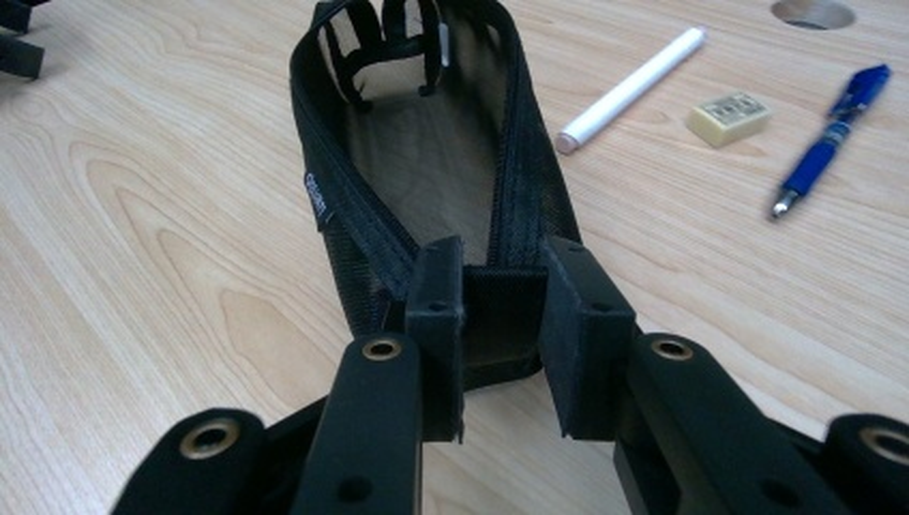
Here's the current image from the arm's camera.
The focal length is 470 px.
The small eraser at (x=727, y=119) is at a depth of 233 mm.
The width across the small eraser at (x=727, y=119) works out to 24 mm.
Along its longest axis, the small eraser at (x=727, y=119) measures 37 mm.
